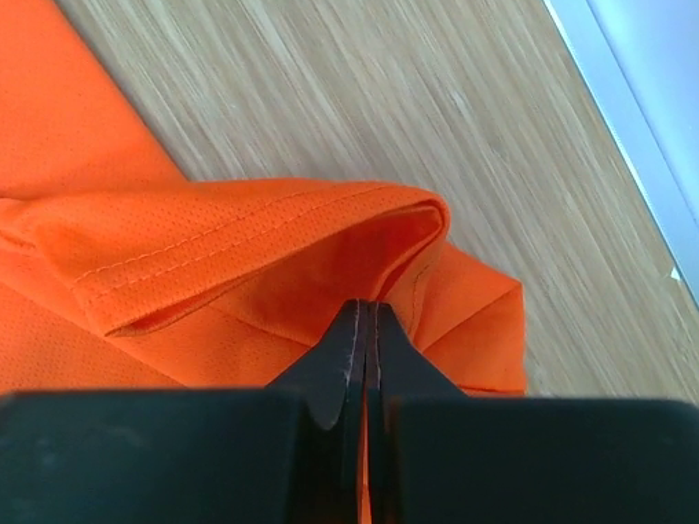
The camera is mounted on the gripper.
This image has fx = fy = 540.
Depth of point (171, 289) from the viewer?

122 mm

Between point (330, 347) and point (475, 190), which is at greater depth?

point (475, 190)

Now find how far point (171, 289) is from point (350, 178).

89 mm

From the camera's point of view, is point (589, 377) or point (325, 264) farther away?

point (589, 377)

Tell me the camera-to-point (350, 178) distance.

193 mm

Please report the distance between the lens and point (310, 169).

189 mm

